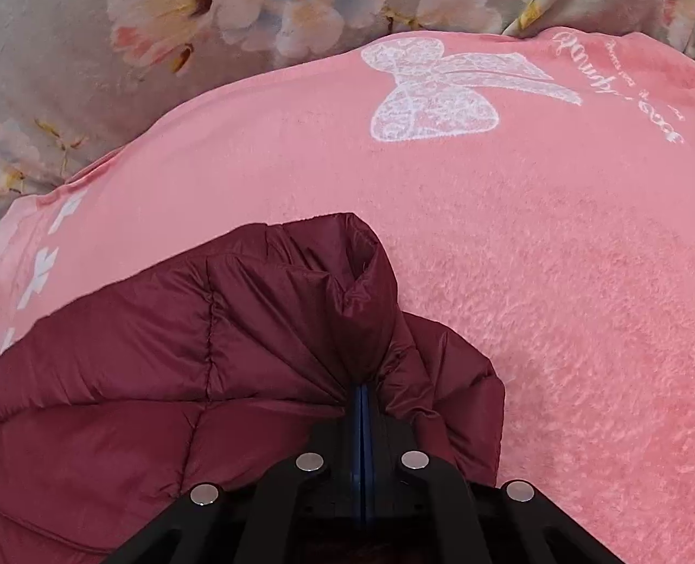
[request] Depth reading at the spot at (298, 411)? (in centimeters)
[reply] 11
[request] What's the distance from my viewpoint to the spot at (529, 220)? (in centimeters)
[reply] 16
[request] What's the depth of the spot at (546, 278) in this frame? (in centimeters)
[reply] 14
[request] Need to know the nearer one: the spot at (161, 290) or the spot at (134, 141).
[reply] spot at (161, 290)
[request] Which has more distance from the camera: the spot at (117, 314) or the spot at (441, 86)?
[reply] spot at (441, 86)
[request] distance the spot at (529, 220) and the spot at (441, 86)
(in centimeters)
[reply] 20
